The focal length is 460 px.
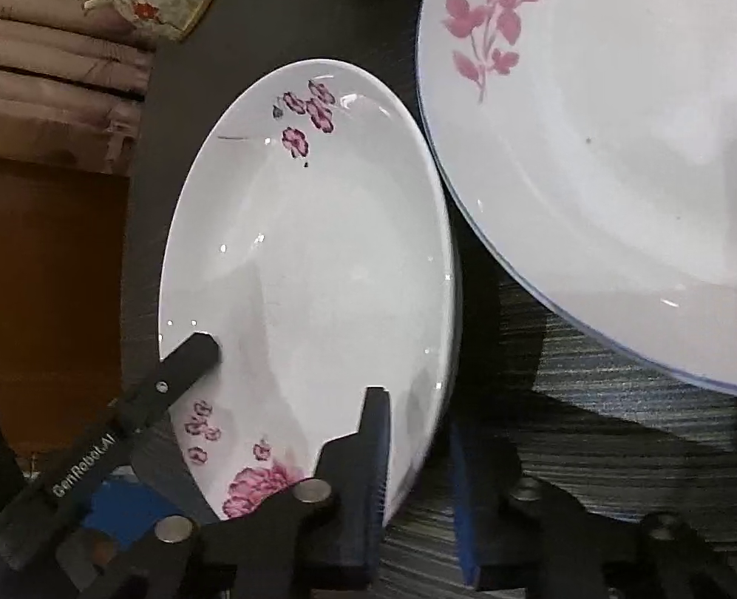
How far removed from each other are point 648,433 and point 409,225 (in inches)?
3.71

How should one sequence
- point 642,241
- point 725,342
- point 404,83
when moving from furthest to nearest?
point 404,83
point 642,241
point 725,342

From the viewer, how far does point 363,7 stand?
0.177 metres

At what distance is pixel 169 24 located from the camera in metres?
0.334

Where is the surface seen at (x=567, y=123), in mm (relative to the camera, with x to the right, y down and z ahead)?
(53, -48, 109)

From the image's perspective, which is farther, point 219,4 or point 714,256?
point 219,4

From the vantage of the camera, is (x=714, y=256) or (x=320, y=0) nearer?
(x=714, y=256)

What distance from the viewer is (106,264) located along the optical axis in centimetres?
83.8

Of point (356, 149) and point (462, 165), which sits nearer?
point (462, 165)

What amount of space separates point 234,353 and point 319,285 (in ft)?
0.214

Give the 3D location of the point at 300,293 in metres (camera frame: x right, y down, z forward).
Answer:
(-0.028, -0.002, 0.185)

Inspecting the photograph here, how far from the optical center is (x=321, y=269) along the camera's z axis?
17.7 cm

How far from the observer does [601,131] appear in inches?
4.05

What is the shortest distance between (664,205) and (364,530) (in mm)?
97

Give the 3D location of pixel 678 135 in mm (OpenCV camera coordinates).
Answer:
(76, -40, 89)

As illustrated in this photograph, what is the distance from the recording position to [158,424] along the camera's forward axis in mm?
327

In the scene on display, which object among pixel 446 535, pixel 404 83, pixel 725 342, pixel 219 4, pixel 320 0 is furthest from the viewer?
pixel 219 4

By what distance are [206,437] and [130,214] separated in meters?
0.305

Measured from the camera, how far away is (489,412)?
0.416ft

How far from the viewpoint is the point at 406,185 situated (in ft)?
0.466

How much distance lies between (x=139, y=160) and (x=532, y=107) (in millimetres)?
421

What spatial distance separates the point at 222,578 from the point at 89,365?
3.060 ft

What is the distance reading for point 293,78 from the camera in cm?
15.9
